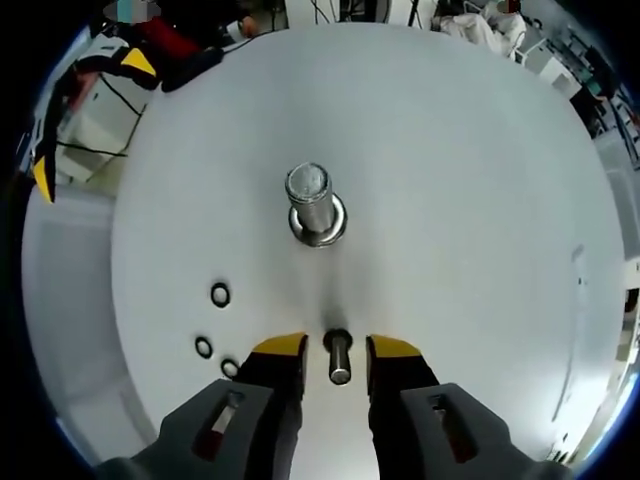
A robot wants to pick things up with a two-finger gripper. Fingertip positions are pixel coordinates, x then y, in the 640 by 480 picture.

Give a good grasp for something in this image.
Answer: [[279, 223], [354, 199]]

